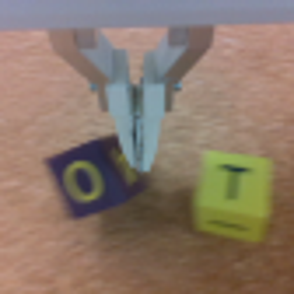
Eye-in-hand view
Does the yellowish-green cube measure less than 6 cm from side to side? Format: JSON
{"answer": true}

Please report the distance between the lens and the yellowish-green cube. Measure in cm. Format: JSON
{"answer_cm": 18.2}

